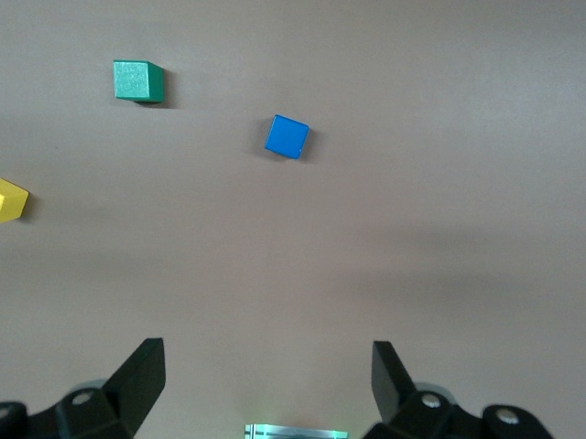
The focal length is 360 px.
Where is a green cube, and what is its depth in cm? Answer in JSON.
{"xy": [137, 78], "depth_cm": 47.6}
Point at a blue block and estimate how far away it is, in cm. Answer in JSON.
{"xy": [287, 133], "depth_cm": 49.3}
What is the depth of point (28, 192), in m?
0.568
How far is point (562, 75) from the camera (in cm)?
51.7
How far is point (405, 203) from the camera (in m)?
0.564
